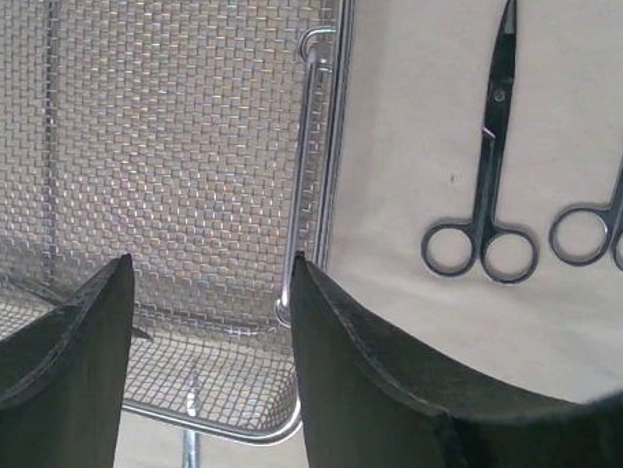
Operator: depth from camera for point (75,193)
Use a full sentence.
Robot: In this image, the depth of point (75,193) is roughly 0.325 metres.
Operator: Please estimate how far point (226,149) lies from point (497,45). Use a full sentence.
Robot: As the crow flies, point (226,149) to point (497,45) is 0.138 metres.
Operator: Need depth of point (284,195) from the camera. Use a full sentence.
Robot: Point (284,195) appears at a camera distance of 0.309 metres.
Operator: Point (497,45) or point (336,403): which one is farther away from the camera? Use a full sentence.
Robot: For point (497,45) versus point (336,403), the deeper object is point (497,45).
